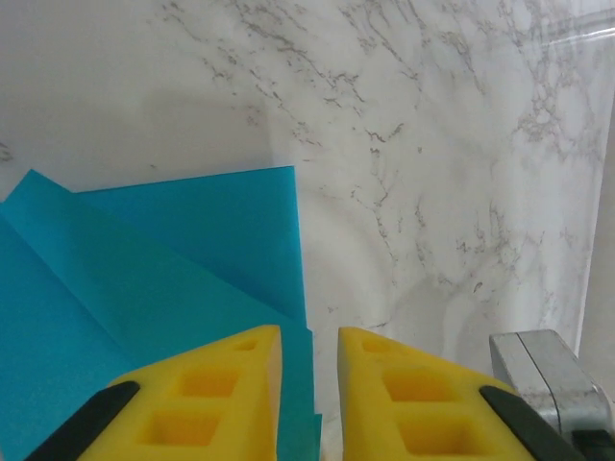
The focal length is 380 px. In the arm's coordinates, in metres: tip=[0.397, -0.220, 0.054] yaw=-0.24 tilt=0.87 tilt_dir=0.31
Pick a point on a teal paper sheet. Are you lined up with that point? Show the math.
Teal paper sheet: pixel (146, 279)
Where the gripper would land, going straight down: (229, 311)
Gap right in the picture: about -0.026 m
Gap up in the picture: about 0.014 m
Picture right, in the arm's axes = (cos(yaw), sin(yaw)) = (cos(-0.24), sin(-0.24)) = (0.971, -0.238)
Picture up, in the arm's axes = (-sin(yaw), cos(yaw)) = (0.238, 0.971)
Move = gap right * picture right + gap up * picture up = -0.026 * (0.971, -0.238) + 0.014 * (0.238, 0.971) = (-0.022, 0.020) m
New position = tip + move = (0.397, -0.220) + (-0.022, 0.020) = (0.375, -0.200) m
Length of the move = sqrt((-0.022)^2 + 0.020^2) = 0.030 m
Lined up (within 0.02 m)? 0.030 >= 0.02, so no
